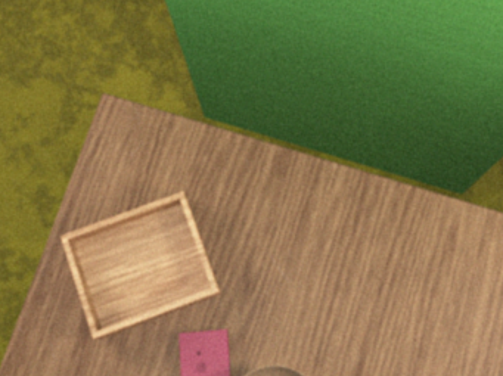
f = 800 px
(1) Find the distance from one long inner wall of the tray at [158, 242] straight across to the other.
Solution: roughly 121 millimetres
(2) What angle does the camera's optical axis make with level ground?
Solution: roughly 78°
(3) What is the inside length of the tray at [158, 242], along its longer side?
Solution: roughly 149 millimetres
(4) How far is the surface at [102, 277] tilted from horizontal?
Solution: roughly 0°
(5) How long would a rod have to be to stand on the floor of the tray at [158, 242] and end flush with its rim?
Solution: roughly 33 millimetres
